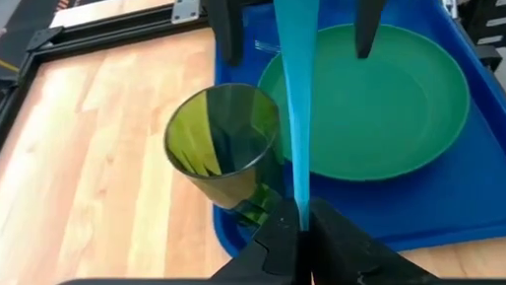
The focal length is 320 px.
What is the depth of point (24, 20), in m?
2.463
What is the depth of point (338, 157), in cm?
37.8
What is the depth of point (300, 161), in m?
0.107
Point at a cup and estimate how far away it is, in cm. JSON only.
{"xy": [221, 138], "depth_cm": 29.0}
